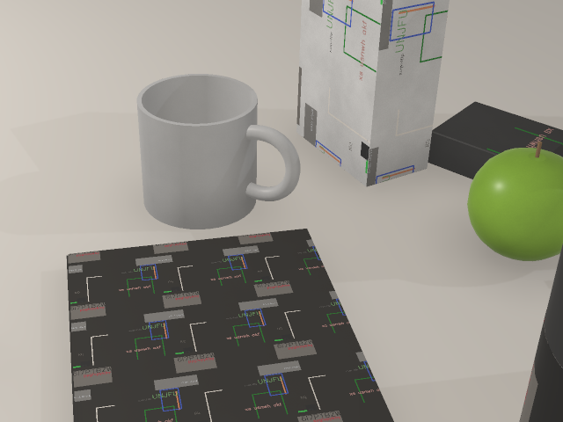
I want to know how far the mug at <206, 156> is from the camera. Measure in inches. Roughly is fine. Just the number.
22
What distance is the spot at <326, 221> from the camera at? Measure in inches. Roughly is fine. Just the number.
24
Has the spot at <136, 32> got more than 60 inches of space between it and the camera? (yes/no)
No.
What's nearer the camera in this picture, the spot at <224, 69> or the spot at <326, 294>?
spot at <326, 294>
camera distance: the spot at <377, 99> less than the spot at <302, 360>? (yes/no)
No.
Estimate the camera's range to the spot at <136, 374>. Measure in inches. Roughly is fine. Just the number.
18
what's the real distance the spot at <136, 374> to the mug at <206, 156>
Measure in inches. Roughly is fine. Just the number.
6
